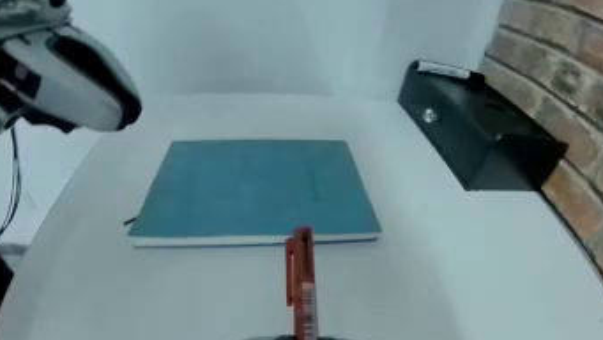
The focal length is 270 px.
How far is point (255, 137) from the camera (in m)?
0.33
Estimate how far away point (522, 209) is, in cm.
28.5
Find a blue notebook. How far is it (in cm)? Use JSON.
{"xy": [227, 190], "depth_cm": 24.5}
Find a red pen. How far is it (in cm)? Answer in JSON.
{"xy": [301, 247], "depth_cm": 14.3}
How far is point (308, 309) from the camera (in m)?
0.13
